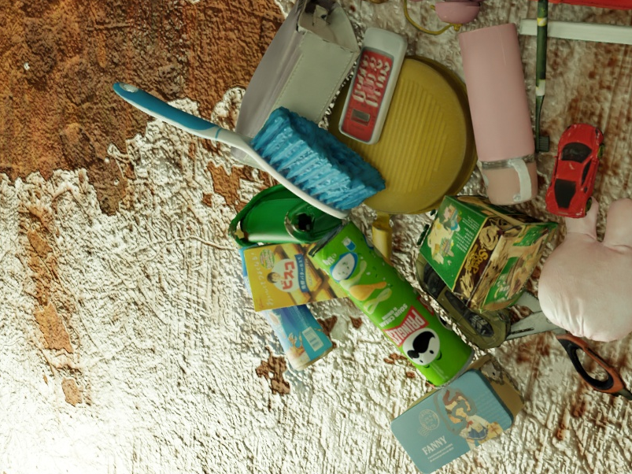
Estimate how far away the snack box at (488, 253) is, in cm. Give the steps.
Edges: (429, 224), (531, 274)
Real size across the line of sight ≈ 13.2 cm
Size in the image = √((531 − 429)² + (274 − 224)²) = 114 px
Focal length ≈ 720 px
Distance = focal length × real size ÷ size in the image = 720 × 13.2 ÷ 114 = 83.4 cm
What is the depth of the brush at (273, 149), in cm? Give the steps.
Edges: (117, 82), (349, 211)
Real size across the line of sight ≈ 30.6 cm
Size in the image = √((349 − 117)² + (211 − 82)²) = 265 px
Distance = focal length × real size ÷ size in the image = 720 × 30.6 ÷ 265 = 83.1 cm
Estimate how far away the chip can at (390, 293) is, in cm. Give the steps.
Edges: (328, 236), (458, 373)
Real size across the line of sight ≈ 23.7 cm
Size in the image = √((458 − 328)² + (373 − 236)²) = 189 px
Distance = focal length × real size ÷ size in the image = 720 × 23.7 ÷ 189 = 90.3 cm
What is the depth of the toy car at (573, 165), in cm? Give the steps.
Edges: (584, 123), (564, 217)
Real size across the line of sight ≈ 10.6 cm
Size in the image = √((584 − 564)² + (217 − 123)²) = 96 px
Distance = focal length × real size ÷ size in the image = 720 × 10.6 ÷ 96 = 79.5 cm
